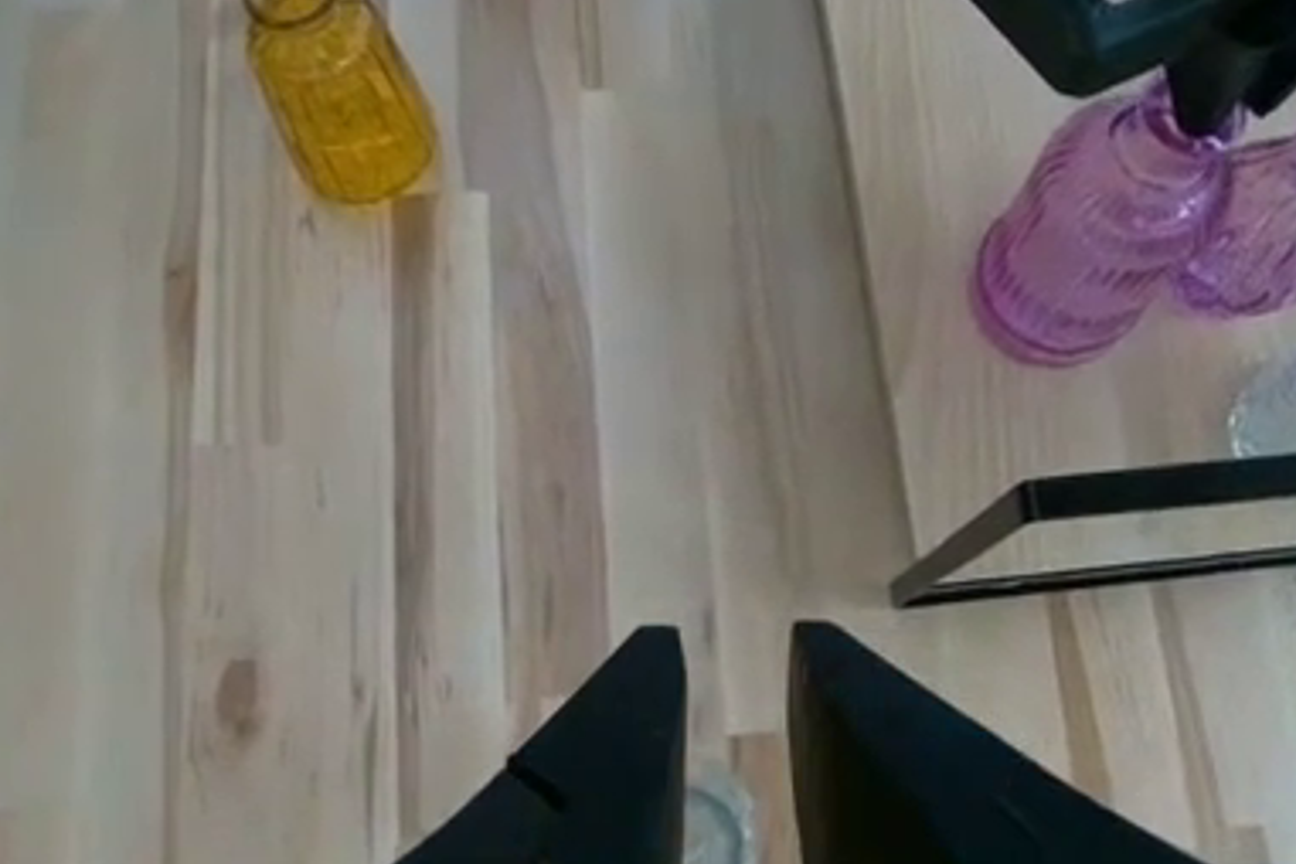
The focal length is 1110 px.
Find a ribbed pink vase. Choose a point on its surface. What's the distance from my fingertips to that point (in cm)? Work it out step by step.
Where the fingertips would meet: at (741, 666), depth ≈ 10.9 cm
Ribbed pink vase: at (1100, 229), depth ≈ 35.5 cm
Ahead = object depth − fingertip depth = 35.5 − 10.9 = 24.6 cm
Right of the fingertips ≈ 14.0 cm
Down from the fingertips ≈ -9.9 cm
Distance = √(ahead² + right² + down²) = √(24.6² + 14.0² + (-9.9)²) = 30.0 cm
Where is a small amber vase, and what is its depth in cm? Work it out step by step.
Position in the image: (352, 110)
Edges: (271, 107), (395, 45)
Apparent size = √((395 − 271)² + (107 − 45)²) = 139 px
Real size ≈ 5.6 cm
Depth = focal length × real size ÷ apparent size = 1110 × 5.6 ÷ 139 = 44.7 cm
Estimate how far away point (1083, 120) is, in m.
0.35
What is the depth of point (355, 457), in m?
0.47
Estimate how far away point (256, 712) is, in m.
0.45
